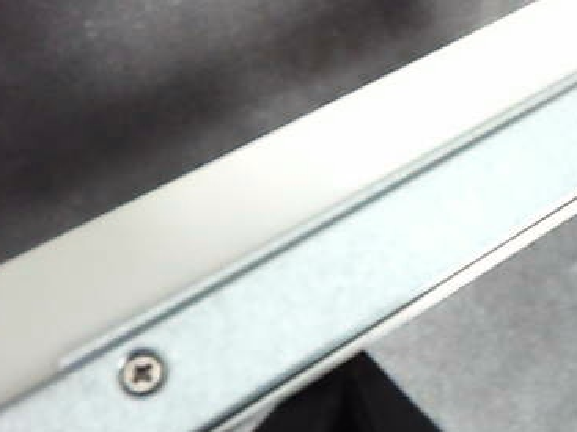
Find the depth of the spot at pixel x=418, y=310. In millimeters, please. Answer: Roughly 112 millimeters.
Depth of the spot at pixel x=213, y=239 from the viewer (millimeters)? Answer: 123 millimeters, roughly.
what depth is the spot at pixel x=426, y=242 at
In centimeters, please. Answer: 11.6 centimeters from the camera.
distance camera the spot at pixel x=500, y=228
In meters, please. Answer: Somewhere near 0.116 meters.
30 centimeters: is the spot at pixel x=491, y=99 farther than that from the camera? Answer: No.
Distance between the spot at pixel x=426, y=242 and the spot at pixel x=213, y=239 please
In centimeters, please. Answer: Just about 3.6 centimeters.
